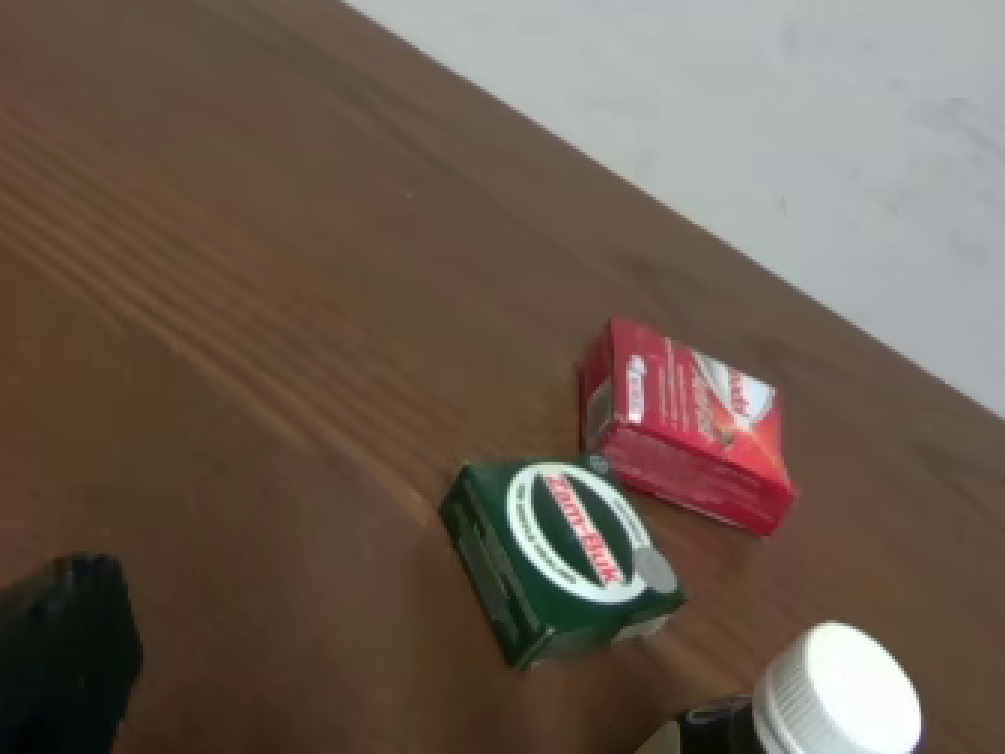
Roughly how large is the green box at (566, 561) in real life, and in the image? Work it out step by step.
Real span ≈ 6.3 cm
Opposite edges: (522, 464), (604, 646)
Span in the image = sqrt((604 - 522)^2 + (646 - 464)^2) = 200 px
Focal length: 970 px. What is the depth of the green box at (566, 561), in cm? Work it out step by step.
Distance = focal length * real span / span in the image = 970 * 6.3 / 200 = 30.6 cm
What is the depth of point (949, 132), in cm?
57.3
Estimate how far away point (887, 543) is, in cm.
45.1
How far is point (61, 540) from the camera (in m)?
0.260
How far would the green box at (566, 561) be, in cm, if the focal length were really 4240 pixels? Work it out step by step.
Distance = focal length * real span / span in the image = 4240 * 6.3 / 200 = 133.6 cm
